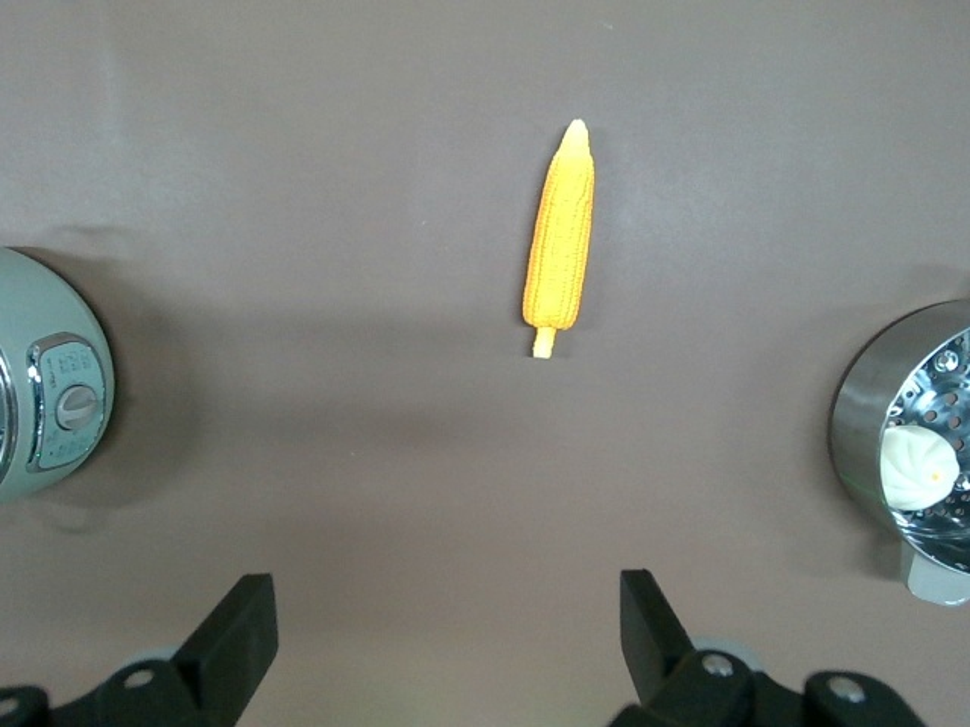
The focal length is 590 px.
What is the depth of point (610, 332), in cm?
55.9
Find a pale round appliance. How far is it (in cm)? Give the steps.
Position in the image: (55, 356)
Edges: (56, 274), (56, 480)
Size in the image = 480 - 274 = 206 px
Real size ≈ 19.2 cm
Depth = focal length * real size / size in the image = 590 * 19.2 / 206 = 55.0 cm
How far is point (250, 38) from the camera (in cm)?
52.7
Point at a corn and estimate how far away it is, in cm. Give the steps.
Position in the image: (561, 241)
Edges: (542, 358), (580, 120)
Size in the image = sqrt((580 - 542)^2 + (358 - 120)^2) = 241 px
Real size ≈ 21.0 cm
Depth = focal length * real size / size in the image = 590 * 21.0 / 241 = 51.4 cm
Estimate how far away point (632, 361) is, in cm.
56.3
